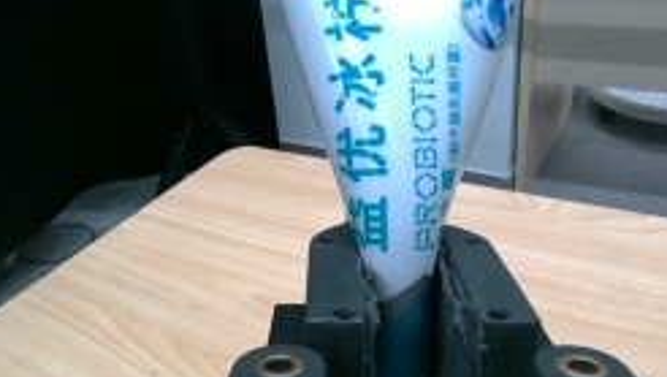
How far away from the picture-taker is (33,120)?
138.5 cm

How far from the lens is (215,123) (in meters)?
1.508

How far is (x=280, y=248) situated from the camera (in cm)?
42.7

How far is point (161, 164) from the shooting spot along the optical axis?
174.3cm

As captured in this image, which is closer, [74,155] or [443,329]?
[443,329]

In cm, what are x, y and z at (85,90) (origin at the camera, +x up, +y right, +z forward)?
(23.7, -60.8, 147.5)

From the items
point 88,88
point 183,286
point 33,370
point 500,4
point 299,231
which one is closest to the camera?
point 500,4

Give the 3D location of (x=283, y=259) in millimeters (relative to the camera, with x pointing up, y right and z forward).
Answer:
(-50, -35, 415)

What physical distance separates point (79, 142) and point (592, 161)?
1.379 metres

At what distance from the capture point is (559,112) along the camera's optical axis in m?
1.797

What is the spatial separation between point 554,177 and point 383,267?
165.0 centimetres

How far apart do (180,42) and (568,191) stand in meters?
1.046

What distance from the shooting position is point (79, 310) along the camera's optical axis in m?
0.393

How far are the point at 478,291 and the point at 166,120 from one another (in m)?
1.643

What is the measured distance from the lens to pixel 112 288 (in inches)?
16.19

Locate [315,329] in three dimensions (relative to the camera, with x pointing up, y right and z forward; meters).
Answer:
(-0.018, -0.002, 0.074)

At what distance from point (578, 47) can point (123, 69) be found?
110.6cm

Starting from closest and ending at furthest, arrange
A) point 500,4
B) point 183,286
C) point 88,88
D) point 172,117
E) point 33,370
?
point 500,4 → point 33,370 → point 183,286 → point 88,88 → point 172,117

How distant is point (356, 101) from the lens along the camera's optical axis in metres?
0.082

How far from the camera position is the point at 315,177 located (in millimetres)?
514

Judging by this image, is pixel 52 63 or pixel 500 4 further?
pixel 52 63

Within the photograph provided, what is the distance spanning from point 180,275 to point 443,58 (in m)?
0.363

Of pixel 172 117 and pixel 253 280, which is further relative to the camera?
pixel 172 117
